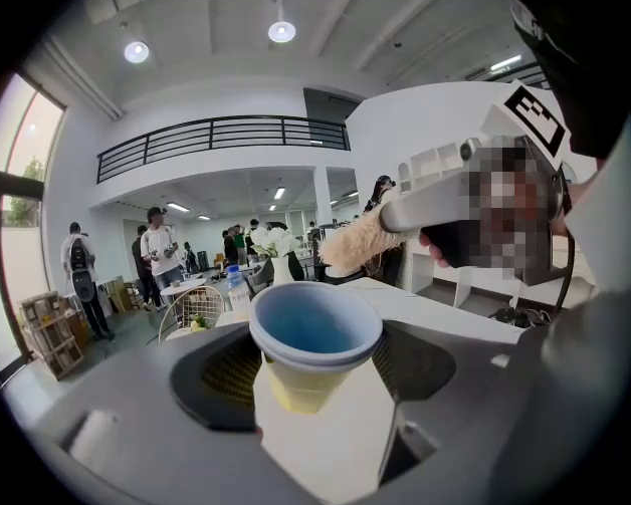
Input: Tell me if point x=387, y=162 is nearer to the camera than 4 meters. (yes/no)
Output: yes
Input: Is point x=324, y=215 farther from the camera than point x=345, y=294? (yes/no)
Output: yes
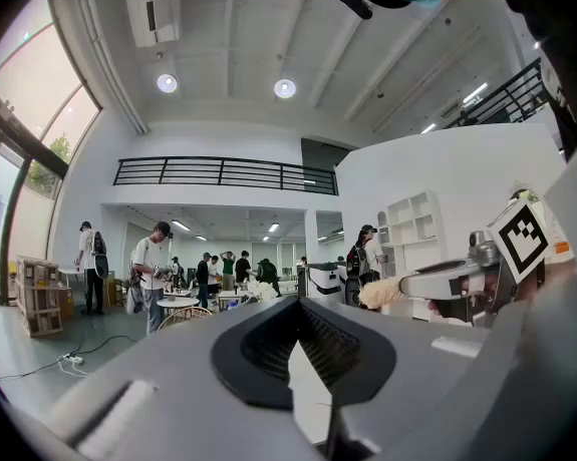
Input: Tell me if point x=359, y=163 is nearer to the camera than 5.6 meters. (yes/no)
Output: yes
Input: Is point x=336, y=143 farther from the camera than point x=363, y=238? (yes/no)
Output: yes
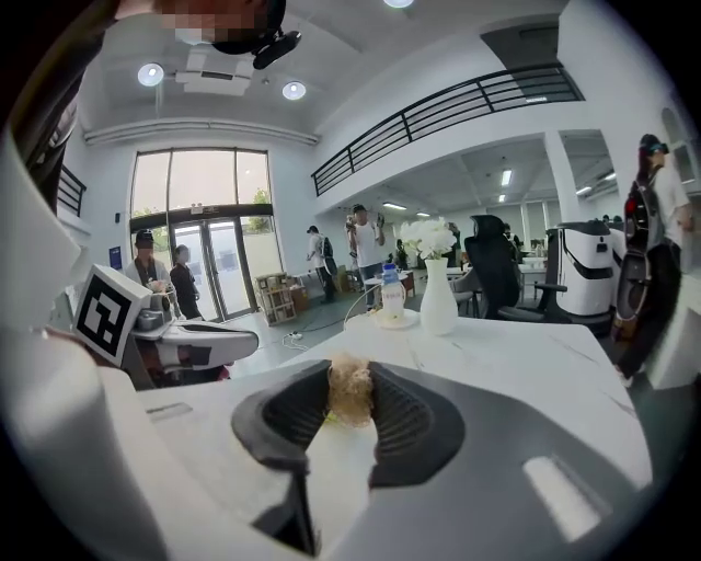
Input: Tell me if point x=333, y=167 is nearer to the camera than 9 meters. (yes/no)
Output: yes
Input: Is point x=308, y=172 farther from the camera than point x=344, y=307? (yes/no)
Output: yes
